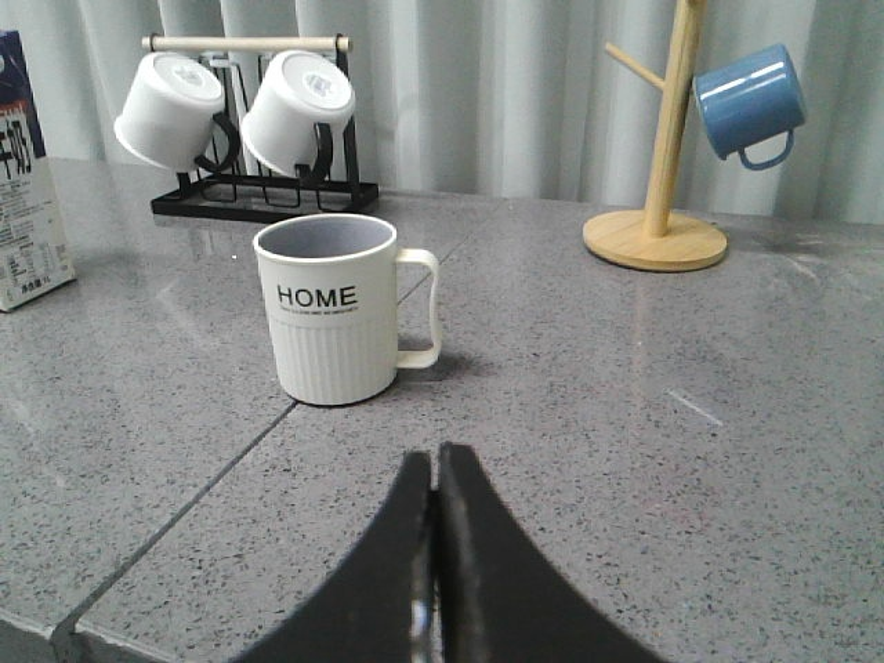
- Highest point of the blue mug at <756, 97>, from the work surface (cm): 17
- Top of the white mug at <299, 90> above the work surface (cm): 16
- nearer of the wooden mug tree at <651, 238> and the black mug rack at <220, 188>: wooden mug tree
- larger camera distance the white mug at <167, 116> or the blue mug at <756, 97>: white mug
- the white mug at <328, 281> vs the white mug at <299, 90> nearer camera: white mug at <328, 281>
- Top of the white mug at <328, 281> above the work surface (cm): 10
